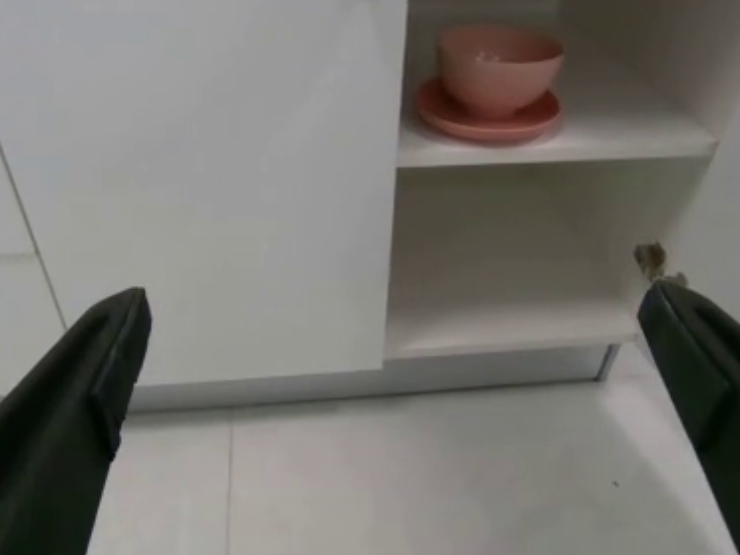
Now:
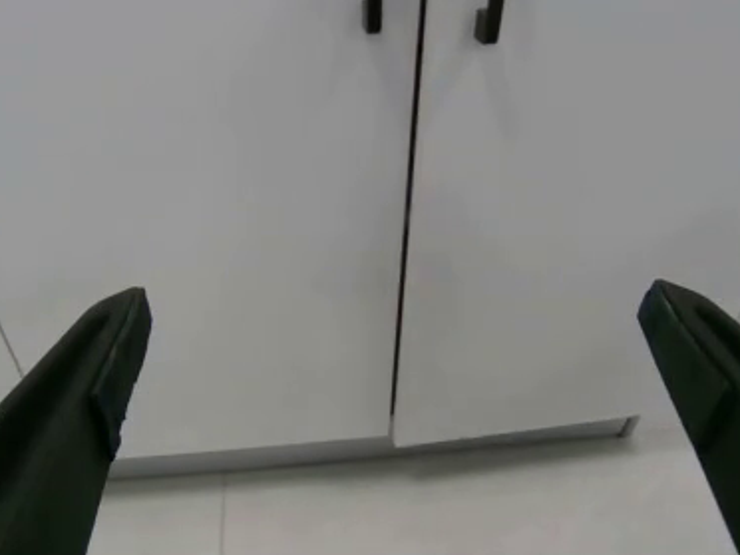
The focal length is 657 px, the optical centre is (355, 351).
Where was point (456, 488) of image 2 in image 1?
[444, 423]
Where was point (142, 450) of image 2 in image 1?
[156, 380]
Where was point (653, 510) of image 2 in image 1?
[624, 444]
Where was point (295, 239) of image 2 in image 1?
[299, 178]
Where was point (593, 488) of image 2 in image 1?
[570, 425]
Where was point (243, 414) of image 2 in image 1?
[251, 345]
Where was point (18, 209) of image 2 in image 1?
[61, 145]
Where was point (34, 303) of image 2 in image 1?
[70, 233]
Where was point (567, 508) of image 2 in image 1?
[545, 441]
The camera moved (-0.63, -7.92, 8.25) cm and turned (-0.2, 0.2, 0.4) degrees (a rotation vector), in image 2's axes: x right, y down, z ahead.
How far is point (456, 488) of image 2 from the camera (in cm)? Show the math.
Same point in image 1: (444, 423)
Lens distortion: small
With the camera's turn undone = (444, 423) rotated by (0.2, -0.2, -0.4) degrees = (442, 420)
Parallax in y = 420 - 488 = -68 px
Pixels from centre = 420 - 351 = 69 px
Depth = (focal length × move down - pixels from centre × move ahead) / parallax = (657 × (-7.92) - 69 × 8.25) / (-68) = (-5203.44 - 569.25) / (-68) = -5772.69 / (-68) = 84.9 cm
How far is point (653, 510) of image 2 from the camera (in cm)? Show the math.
Same point in image 1: (624, 444)
Lens distortion: small
With the camera's turn undone = (624, 444) rotated by (0.2, -0.2, -0.4) degrees = (622, 440)
Parallax in y = 440 - 510 = -70 px
Pixels from centre = 440 - 351 = 89 px
Depth = (focal length × move down - pixels from centre × move ahead) / parallax = (657 × (-7.92) - 89 × 8.25) / (-70) = (-5203.44 - 734.25) / (-70) = -5937.69 / (-70) = 84.8 cm
